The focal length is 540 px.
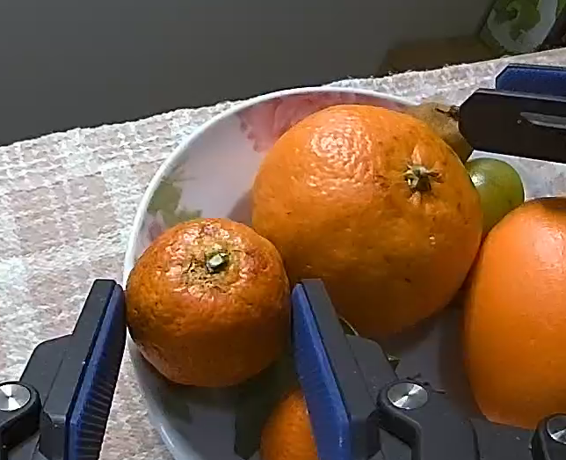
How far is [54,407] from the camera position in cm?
7.8

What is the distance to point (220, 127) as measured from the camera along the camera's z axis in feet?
0.597

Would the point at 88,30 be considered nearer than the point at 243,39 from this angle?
Yes

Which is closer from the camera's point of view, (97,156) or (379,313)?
(379,313)

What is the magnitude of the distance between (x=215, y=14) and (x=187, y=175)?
0.441 metres

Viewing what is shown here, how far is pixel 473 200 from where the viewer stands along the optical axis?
0.160 metres

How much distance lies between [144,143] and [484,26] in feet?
2.727

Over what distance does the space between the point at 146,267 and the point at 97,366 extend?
0.099ft

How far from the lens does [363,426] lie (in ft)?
0.266

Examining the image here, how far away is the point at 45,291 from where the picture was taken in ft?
0.546

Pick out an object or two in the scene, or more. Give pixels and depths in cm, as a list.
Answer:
- small mandarin (297, 450): 11.4 cm

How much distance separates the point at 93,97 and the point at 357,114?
1.547 feet

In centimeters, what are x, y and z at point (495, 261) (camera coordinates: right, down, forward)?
(6.2, 1.1, 15.0)

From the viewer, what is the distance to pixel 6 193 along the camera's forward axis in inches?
7.14

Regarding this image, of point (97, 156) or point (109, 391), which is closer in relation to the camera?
point (109, 391)

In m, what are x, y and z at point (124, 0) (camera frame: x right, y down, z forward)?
(-0.152, -0.222, 0.476)

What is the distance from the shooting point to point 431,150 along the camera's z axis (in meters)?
0.157

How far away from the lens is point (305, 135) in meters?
0.159
